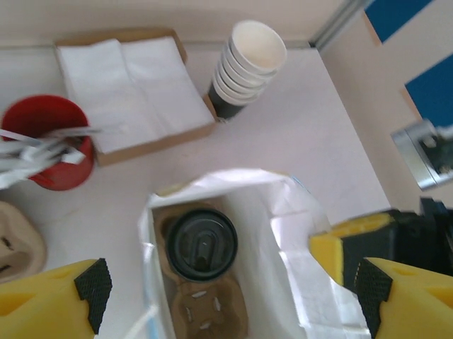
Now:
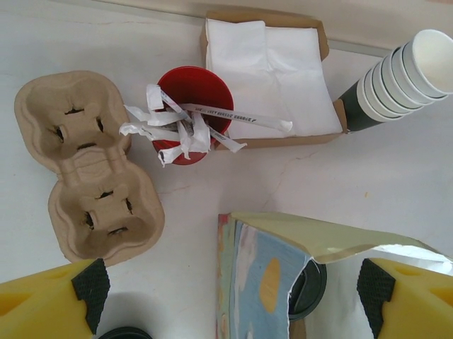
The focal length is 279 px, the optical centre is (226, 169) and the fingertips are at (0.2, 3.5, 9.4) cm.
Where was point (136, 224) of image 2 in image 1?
[19, 258]
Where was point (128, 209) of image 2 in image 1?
[7, 247]
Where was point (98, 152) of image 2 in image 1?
out of view
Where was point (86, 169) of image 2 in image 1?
out of view
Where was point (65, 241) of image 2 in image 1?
out of view
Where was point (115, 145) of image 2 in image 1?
out of view
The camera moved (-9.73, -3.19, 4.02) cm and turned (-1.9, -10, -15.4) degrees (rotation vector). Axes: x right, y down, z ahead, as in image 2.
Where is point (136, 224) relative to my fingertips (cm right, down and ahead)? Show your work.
Same point in image 1: (19, 258)
Lens distortion: small
Corrected for the turn = (19, 258) rotated by (1.9, 10, 15.4) degrees = (74, 194)
Disparity in x = 74 − 136 = -62 px
Pixels from centre = 74 − 226 = -152 px
Depth = (focal length × move right − pixels from centre × move ahead) / disparity = (279 × (-9.73) − (-152) × 4.02) / (-62) = (-2714.67 − (-611.04)) / (-62) = -2103.63 / (-62) = 33.9 cm
Right of the camera ≈ -11.1 cm
Down from the camera ≈ 6.7 cm
From the fingertips = (right, down, depth) − fingertips = (-11.1, 6.7, 33.9) − (0.2, 3.5, 9.4) = (-11.3, 3.2, 24.5) cm
Is that point where the fingertips would close? no
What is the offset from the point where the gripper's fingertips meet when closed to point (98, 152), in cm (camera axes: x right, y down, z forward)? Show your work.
Same point in image 1: out of view, so can't triangulate
Depth ≈ 29.9 cm
Right of the camera = (x − centre x) × depth / focal length = (98 − 226) × 29.9 / 279 = -13.7 cm
Down from the camera = (y − centre y) × depth / focal length = (152 − 169) × 29.9 / 279 = -1.8 cm
From the fingertips = (right, down, depth) − fingertips = (-13.7, -1.8, 29.9) − (0.2, 3.5, 9.4) = (-13.9, -5.3, 20.5) cm
Is that point where the fingertips would close? no
